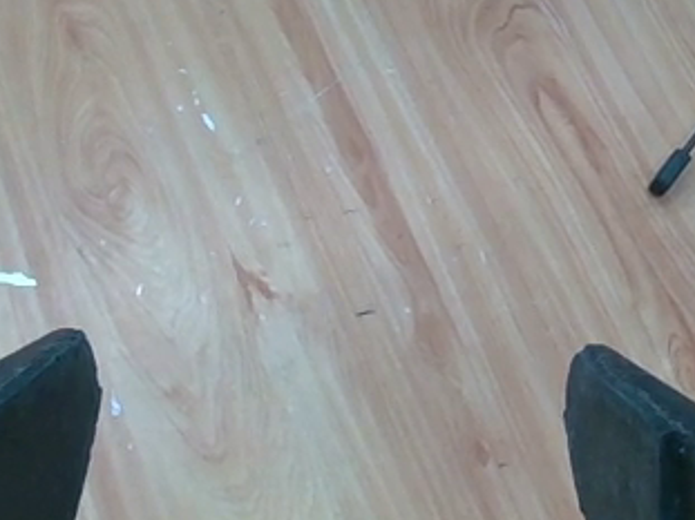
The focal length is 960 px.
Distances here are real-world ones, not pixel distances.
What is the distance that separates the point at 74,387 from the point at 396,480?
242 mm

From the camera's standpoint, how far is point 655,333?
40.0cm

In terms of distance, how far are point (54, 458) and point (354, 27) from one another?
1.089 ft

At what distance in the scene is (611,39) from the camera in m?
0.449

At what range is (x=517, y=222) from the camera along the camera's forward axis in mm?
409

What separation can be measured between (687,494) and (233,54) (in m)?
0.357

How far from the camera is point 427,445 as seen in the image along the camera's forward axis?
0.372 m

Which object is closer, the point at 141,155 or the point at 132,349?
the point at 132,349

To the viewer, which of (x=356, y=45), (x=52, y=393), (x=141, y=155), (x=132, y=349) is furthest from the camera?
(x=356, y=45)

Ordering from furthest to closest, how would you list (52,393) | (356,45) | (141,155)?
1. (356,45)
2. (141,155)
3. (52,393)

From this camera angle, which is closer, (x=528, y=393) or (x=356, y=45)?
(x=528, y=393)

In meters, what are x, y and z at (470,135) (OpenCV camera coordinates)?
(0.055, -0.055, 0.421)

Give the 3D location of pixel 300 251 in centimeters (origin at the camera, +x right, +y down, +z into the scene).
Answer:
(-1.9, -0.4, 39.3)

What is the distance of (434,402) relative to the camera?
0.378 meters

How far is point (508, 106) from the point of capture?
16.88 inches

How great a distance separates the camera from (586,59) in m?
0.443

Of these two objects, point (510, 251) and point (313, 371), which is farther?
point (510, 251)

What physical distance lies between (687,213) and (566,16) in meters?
0.109

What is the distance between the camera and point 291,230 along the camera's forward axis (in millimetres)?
396

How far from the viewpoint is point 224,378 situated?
371 millimetres

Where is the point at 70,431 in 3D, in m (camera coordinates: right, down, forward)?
(-0.040, 0.025, 0.138)

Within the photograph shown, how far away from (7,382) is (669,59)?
398 millimetres

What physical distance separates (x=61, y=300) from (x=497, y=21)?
23.2 centimetres
